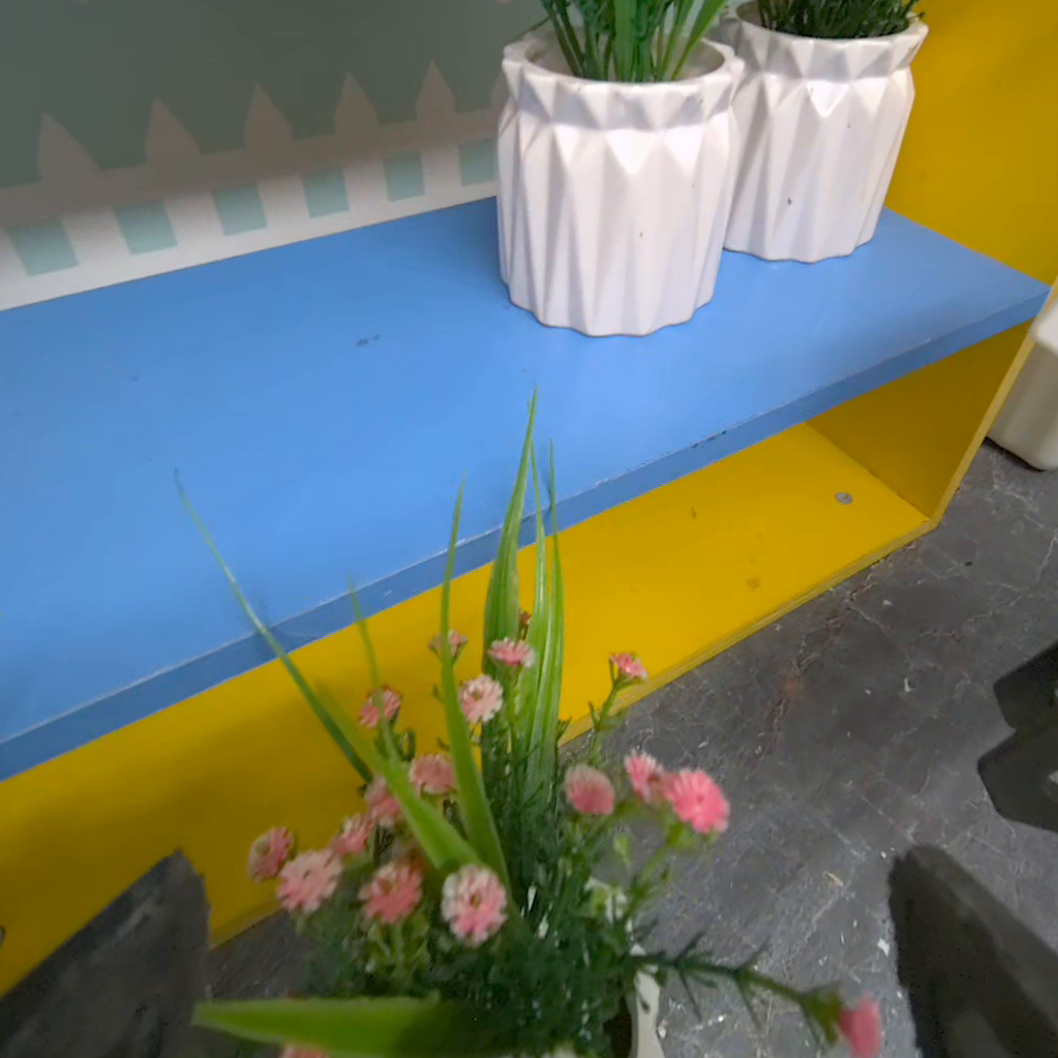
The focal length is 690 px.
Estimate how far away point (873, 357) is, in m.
0.260
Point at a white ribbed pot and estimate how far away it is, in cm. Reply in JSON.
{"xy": [612, 152], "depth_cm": 22.7}
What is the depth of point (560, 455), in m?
0.220
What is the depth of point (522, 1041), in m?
0.110
